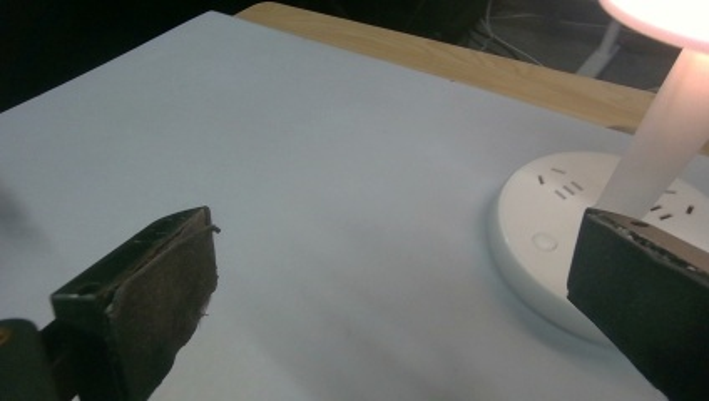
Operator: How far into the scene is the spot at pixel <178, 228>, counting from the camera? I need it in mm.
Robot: 77
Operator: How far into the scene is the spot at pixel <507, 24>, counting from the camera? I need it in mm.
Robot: 1707
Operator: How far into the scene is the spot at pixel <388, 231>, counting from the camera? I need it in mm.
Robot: 242
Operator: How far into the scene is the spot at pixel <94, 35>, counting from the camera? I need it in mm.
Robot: 510
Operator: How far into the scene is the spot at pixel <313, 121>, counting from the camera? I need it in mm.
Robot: 328
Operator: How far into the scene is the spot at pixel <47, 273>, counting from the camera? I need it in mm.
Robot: 250
